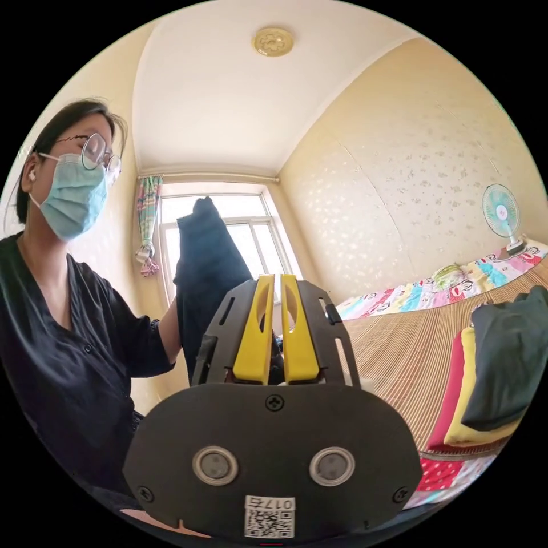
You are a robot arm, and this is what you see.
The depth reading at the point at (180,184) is 218 centimetres.
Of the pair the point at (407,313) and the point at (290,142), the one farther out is the point at (290,142).
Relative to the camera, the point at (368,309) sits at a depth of 136 centimetres.
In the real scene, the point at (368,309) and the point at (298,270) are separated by 144 centimetres, point to point.
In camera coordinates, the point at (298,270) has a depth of 264 centimetres.
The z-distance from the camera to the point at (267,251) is 277 centimetres.
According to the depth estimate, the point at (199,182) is 232 centimetres from the camera.
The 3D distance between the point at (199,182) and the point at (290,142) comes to 184 centimetres.
